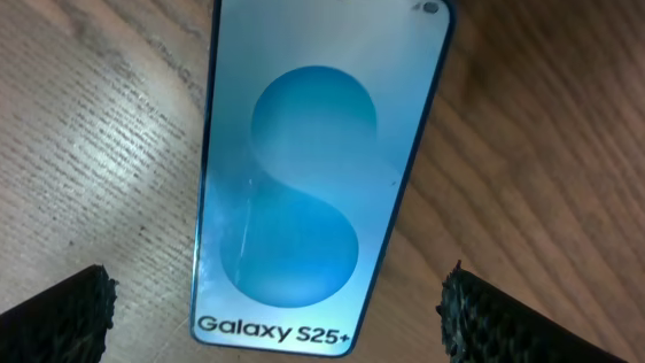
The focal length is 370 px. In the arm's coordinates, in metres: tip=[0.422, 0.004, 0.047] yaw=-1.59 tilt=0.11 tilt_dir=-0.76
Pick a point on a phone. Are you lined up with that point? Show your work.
Phone: at (329, 40)
Where the gripper would land: (269, 201)
Error right in the image: about 0.020 m
Error up in the image: about 0.057 m
Image right, in the arm's axes = (cos(yaw), sin(yaw)) = (cos(-1.59), sin(-1.59)) = (-0.019, -1.000)
Image up, in the arm's axes = (-sin(yaw), cos(yaw)) = (1.000, -0.019)
Move = error right * image right + error up * image up = 0.020 * (-0.019, -1.000) + 0.057 * (1.000, -0.019) = (0.057, -0.021) m
Target = tip + move = (0.422, 0.004) + (0.057, -0.021) = (0.479, -0.017) m
Distance to move = sqrt(0.057^2 + (-0.021)^2) = 0.061 m
Lined up (within 0.02 m)? 0.061 >= 0.02, so no
